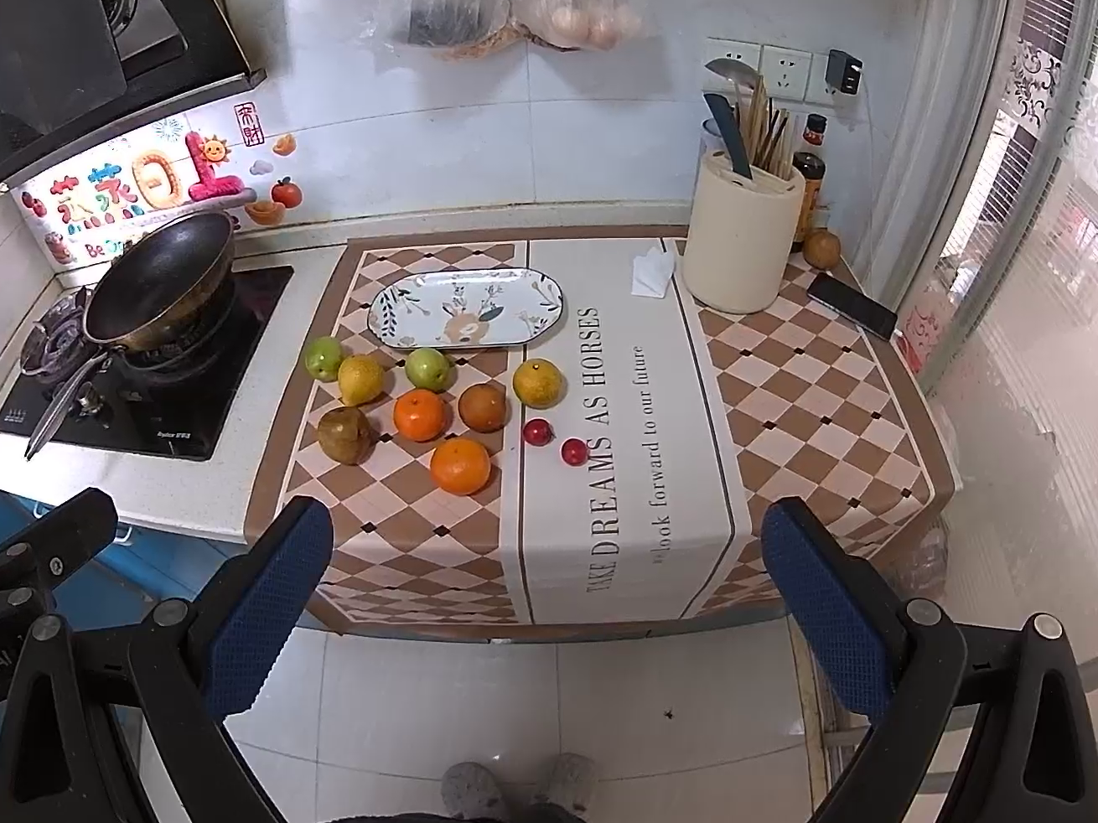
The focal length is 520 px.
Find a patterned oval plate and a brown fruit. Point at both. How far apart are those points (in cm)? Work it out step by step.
Patterned oval plate: at (445, 310), depth ≈ 73.4 cm
Brown fruit: at (342, 432), depth ≈ 54.1 cm
Gap in the image plane ≈ 17.0 cm
Depth gap = 73.4 - 54.1 = 19.3 cm
Distance = √(gap in the image plane² + depth gap²) = √(17.0² + 19.3²) = 25.7 cm
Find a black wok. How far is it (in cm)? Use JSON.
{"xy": [165, 276], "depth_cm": 72.1}
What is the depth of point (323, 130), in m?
0.72
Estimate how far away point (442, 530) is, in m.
0.52
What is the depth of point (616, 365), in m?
0.66
